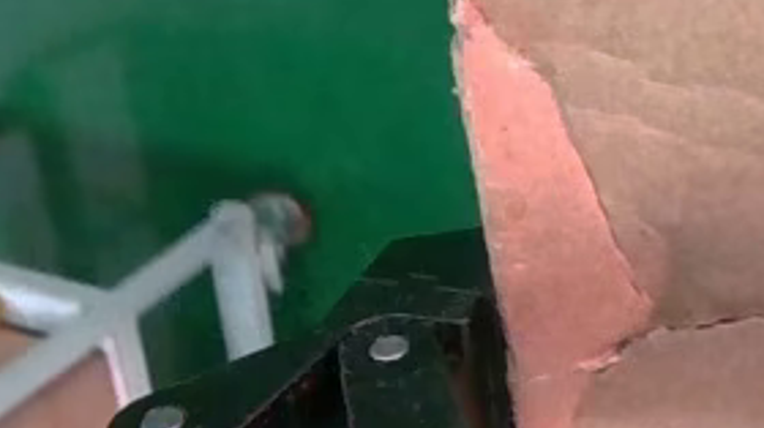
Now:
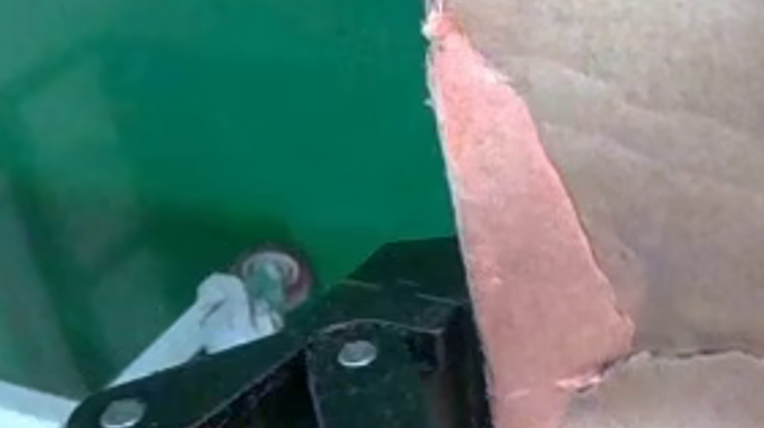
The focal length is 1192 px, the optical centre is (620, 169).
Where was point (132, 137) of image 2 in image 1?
[157, 86]
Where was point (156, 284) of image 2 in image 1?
[163, 232]
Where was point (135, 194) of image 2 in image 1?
[153, 142]
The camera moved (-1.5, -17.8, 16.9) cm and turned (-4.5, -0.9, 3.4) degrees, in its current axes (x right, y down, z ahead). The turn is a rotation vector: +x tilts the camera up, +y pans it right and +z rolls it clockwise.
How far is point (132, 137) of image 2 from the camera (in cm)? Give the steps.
Same point in image 1: (157, 86)
Lens distortion: small
With the camera's turn undone = (157, 86) rotated by (4.5, 0.9, -3.4) degrees = (168, 19)
Disparity in y = 19 - 137 = -118 px
Pixels from centre = 19 - 169 = -150 px
Depth = (focal length * move down - pixels from centre * move ahead) / disparity = (1192 * (-17.8) - (-150) * 16.9) / (-118) = (-21217.6 - (-2535)) / (-118) = -18682.6 / (-118) = 158.3 cm
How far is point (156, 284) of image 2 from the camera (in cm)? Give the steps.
Same point in image 1: (163, 232)
Lens distortion: small
With the camera's turn undone = (163, 232) rotated by (4.5, 0.9, -3.4) degrees = (187, 165)
Disparity in y = 165 - 284 = -119 px
Pixels from centre = 165 - 169 = -4 px
Depth = (focal length * move down - pixels from centre * move ahead) / disparity = (1192 * (-17.8) - (-4) * 16.9) / (-119) = (-21217.6 - (-67.6)) / (-119) = -21150 / (-119) = 177.7 cm
